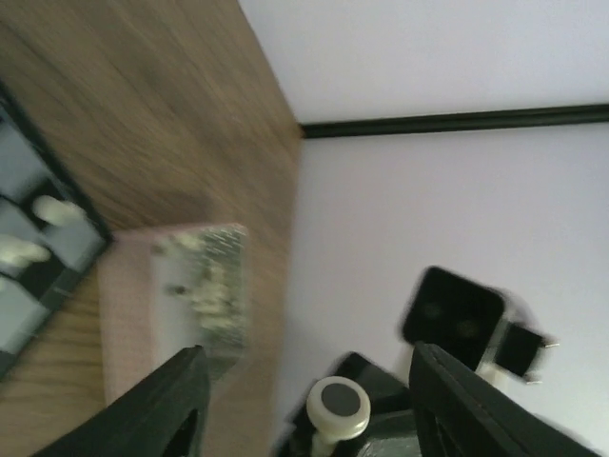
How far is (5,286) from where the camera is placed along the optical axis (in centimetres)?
21.6

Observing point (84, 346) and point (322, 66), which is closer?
point (84, 346)

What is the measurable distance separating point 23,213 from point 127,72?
171mm

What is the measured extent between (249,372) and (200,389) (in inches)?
21.10

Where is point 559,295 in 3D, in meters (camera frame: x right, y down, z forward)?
(0.464, 0.118, 0.680)

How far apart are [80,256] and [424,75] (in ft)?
2.223

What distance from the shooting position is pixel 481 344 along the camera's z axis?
0.167 m

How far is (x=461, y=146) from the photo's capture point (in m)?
0.817

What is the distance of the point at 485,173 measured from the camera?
30.93 inches

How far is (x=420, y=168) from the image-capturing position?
0.826 metres

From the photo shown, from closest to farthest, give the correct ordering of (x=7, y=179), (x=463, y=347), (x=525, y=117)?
(x=463, y=347), (x=7, y=179), (x=525, y=117)

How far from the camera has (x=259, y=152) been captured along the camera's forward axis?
62.3cm

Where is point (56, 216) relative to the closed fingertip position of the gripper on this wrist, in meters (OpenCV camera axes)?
(-0.164, -0.045, 0.145)

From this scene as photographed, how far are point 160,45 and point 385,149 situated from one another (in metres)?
0.585

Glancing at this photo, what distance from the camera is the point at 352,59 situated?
690 mm

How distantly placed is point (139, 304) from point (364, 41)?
22.66 inches

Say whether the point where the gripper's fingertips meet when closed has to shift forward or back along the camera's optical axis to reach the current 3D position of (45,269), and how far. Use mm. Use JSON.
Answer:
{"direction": "forward", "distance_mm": 144}

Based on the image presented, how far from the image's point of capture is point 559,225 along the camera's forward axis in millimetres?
717

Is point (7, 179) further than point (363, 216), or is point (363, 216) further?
point (363, 216)

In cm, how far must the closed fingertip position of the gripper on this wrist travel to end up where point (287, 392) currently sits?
71.1

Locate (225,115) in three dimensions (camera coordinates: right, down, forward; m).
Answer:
(-0.114, -0.159, 0.511)

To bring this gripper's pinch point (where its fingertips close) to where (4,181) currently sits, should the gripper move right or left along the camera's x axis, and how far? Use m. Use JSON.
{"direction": "left", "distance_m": 0.178}

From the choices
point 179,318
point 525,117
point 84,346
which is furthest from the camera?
point 525,117

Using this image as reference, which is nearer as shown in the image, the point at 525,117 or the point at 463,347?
the point at 463,347

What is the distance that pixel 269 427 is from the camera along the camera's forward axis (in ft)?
2.196

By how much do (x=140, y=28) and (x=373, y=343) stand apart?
0.634 meters

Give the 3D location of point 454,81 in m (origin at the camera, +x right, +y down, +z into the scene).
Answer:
(0.287, -0.295, 0.727)
